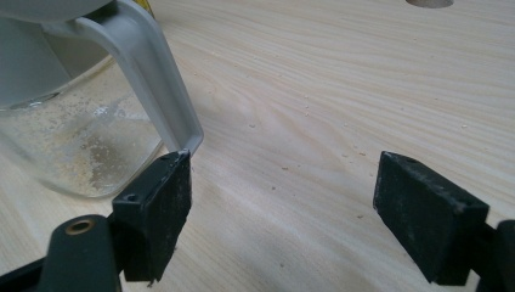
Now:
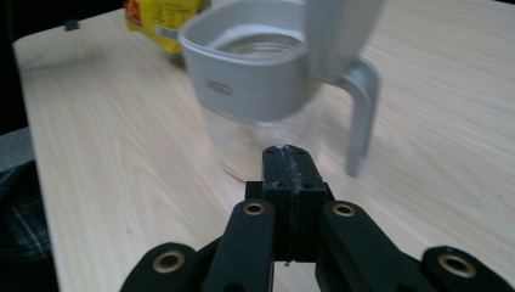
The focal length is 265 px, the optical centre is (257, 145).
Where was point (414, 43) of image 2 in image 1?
[292, 12]
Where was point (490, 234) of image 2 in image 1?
[349, 198]
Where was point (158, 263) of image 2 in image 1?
on the gripper
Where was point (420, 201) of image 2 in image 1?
[279, 176]
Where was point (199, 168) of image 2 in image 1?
[12, 187]
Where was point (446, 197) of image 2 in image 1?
[307, 166]
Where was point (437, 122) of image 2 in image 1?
[306, 86]
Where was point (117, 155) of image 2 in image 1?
out of view
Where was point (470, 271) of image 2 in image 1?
on the gripper
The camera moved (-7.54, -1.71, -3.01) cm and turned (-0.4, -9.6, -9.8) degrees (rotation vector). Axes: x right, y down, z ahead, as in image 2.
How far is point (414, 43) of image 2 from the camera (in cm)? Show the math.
Match in image 1: (292, 12)
Lens distortion: small
With the camera's turn undone = (292, 12) rotated by (0.4, 9.6, 9.8) degrees = (362, 16)
Parallax in x = 362 - 414 = -52 px
Pixels from centre = 362 - 257 = 105 px
Depth = (focal length * move right - pixels from centre * move ahead) / parallax = (265 * (-7.54) - 105 * (-3.01)) / (-52) = (-1998.1 - (-316.05)) / (-52) = -1682.05 / (-52) = 32.3 cm
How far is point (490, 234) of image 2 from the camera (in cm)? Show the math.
Match in image 1: (349, 198)
Lens distortion: small
With the camera's turn undone = (349, 198) rotated by (0.4, 9.6, 9.8) degrees = (391, 220)
Parallax in x = 391 - 490 = -99 px
Pixels from centre = 391 - 257 = 134 px
Depth = (focal length * move right - pixels from centre * move ahead) / parallax = (265 * (-7.54) - 134 * (-3.01)) / (-99) = (-1998.1 - (-403.34)) / (-99) = -1594.76 / (-99) = 16.1 cm
